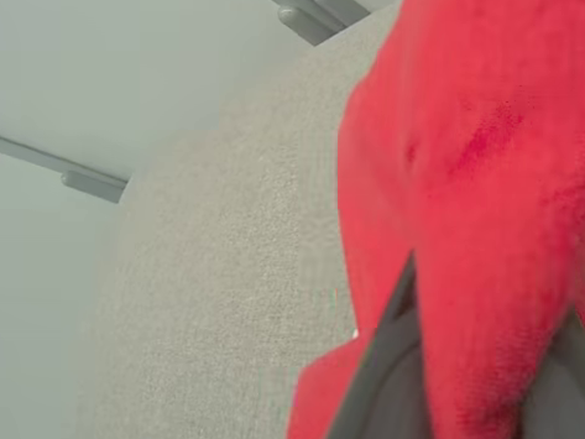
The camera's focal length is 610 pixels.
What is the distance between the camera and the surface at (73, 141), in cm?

142.1

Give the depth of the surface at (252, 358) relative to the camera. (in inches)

11.7

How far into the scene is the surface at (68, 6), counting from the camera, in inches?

37.4

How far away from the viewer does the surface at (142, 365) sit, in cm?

38.9

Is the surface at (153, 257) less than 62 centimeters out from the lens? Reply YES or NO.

YES

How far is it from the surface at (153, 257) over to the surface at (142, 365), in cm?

7.0

